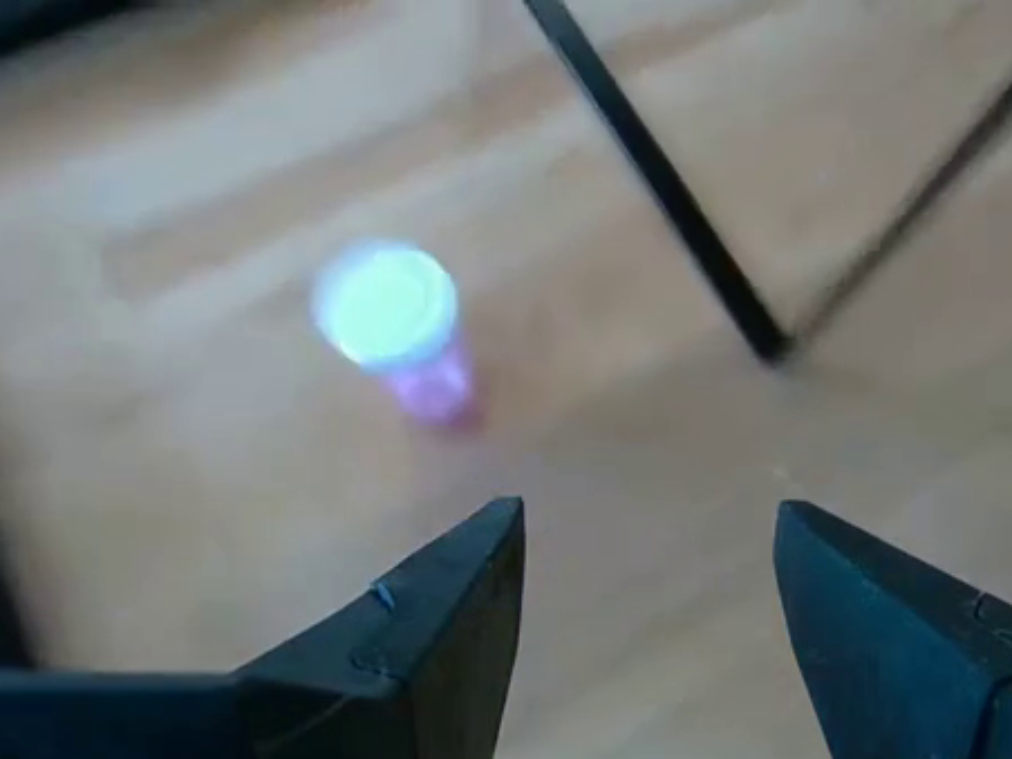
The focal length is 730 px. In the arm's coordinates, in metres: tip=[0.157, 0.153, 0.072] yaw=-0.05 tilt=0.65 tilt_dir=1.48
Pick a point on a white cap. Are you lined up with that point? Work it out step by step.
White cap: at (386, 294)
Spot straight below the gripper: (627, 579)
Gap right in the image ≈ -0.053 m
Gap up in the image ≈ 0.051 m
Image right, in the arm's axes = (cos(yaw), sin(yaw)) = (cos(-0.05), sin(-0.05)) = (0.999, -0.050)
Image up, in the arm's axes = (-sin(yaw), cos(yaw)) = (0.050, 0.999)
Move = gap right · image right + gap up · image up = -0.053 · (0.999, -0.050) + 0.051 · (0.050, 0.999) = (-0.050, 0.054) m
New position = tip + move = (0.157, 0.153) + (-0.050, 0.054) = (0.107, 0.207) m
Length of the move = √((-0.050)² + 0.054²) = 0.074 m
Lined up (within 0.02 m)? 0.074 ≥ 0.02, so no
